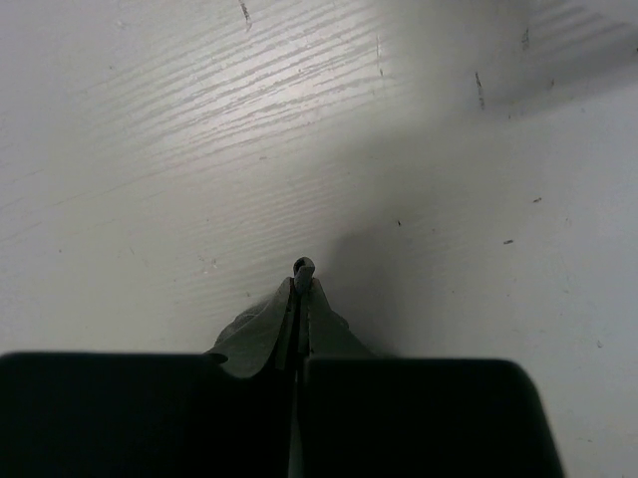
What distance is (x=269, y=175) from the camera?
0.18 metres

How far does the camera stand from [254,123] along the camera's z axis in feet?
0.56

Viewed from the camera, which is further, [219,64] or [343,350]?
[219,64]

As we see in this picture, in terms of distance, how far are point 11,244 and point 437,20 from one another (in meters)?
0.23

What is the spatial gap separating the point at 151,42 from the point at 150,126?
3.5 centimetres

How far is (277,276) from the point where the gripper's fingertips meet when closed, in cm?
4.5

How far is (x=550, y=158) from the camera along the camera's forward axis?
6.65 inches

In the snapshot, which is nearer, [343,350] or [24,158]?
[343,350]

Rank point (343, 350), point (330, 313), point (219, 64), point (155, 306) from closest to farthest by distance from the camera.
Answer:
point (343, 350)
point (330, 313)
point (219, 64)
point (155, 306)

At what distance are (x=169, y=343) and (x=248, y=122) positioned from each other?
0.401 ft

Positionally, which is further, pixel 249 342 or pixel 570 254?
pixel 570 254

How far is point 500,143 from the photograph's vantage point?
0.17 metres

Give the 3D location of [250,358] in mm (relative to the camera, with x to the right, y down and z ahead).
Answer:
(-13, 22, 75)

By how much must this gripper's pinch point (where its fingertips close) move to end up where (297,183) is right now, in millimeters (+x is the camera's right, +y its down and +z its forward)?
(-4, -45, 29)

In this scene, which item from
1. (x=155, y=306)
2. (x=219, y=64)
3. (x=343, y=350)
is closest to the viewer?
(x=343, y=350)

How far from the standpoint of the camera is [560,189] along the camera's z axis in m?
0.17

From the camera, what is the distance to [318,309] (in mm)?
110

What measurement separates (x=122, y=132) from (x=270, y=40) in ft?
0.26

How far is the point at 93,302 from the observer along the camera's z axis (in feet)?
0.67

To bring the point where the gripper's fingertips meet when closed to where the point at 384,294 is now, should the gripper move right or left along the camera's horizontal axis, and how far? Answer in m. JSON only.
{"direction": "right", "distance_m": 0.038}

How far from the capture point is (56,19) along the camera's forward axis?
6.43 inches

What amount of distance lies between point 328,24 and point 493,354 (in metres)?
0.17

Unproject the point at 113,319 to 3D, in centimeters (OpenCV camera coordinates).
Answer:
(-10.9, 3.9, 20.5)

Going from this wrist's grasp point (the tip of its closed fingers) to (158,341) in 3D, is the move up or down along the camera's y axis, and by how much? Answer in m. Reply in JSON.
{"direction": "down", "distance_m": 0.035}

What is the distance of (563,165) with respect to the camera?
16.9cm

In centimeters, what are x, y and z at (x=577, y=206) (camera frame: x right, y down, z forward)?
(11.7, -1.7, 17.4)
